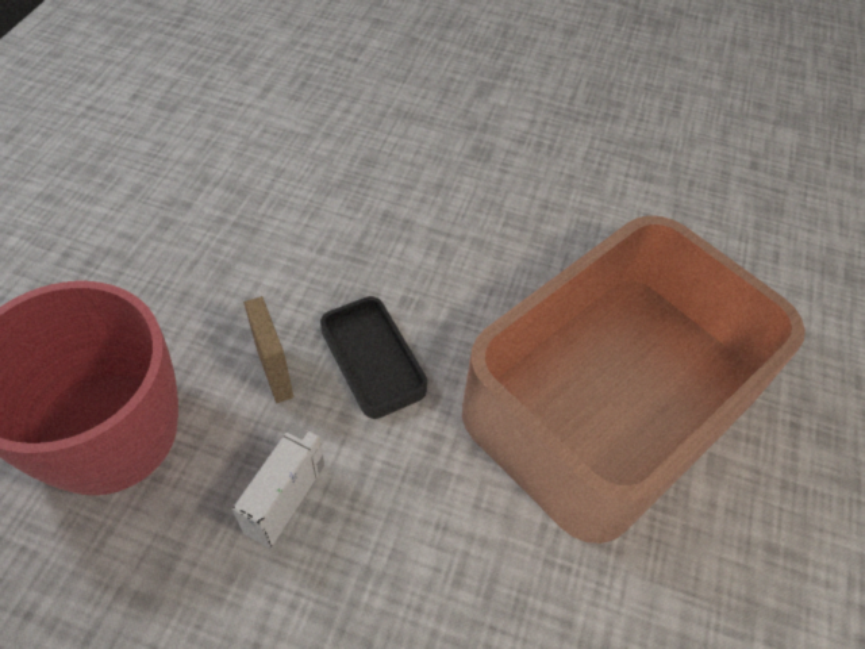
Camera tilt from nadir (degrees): 35
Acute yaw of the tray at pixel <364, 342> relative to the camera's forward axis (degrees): 31
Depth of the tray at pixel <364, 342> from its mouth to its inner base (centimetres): 0.8
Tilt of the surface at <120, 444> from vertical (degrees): 3
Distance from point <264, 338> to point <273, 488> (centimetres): 8.4
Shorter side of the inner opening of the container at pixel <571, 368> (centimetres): 10.8
